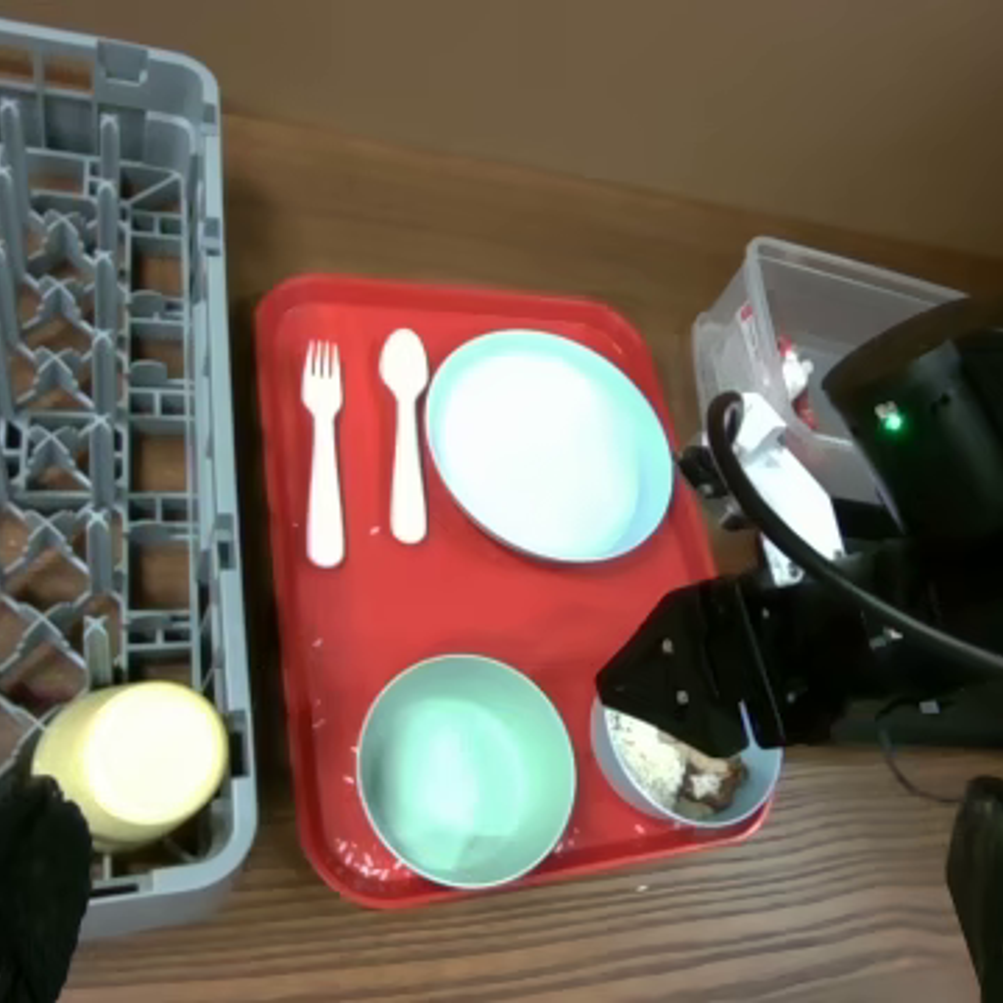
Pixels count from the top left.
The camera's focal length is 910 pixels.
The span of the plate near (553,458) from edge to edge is 18.5 cm.
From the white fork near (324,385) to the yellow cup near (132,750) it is 29.2 cm.
